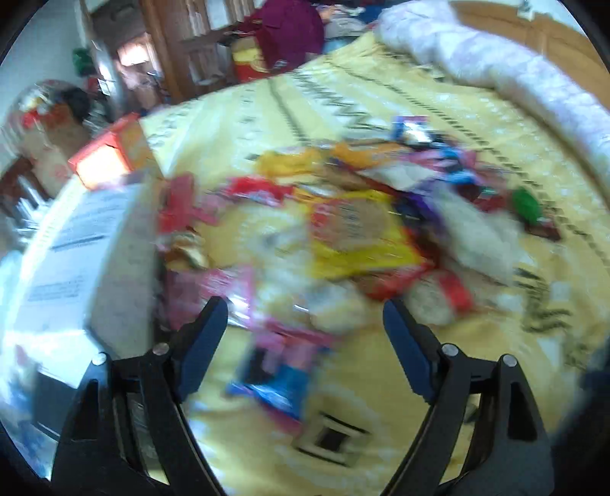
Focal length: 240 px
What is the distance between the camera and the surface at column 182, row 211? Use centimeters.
28.3 centimeters.
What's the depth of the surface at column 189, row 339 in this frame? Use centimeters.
7.5 centimeters.
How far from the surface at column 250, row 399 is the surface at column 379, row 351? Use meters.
0.100 meters.
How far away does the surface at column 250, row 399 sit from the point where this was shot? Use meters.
0.138 meters.
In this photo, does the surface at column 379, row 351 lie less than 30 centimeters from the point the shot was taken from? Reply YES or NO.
YES.
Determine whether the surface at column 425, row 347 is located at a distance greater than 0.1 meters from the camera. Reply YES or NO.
NO.
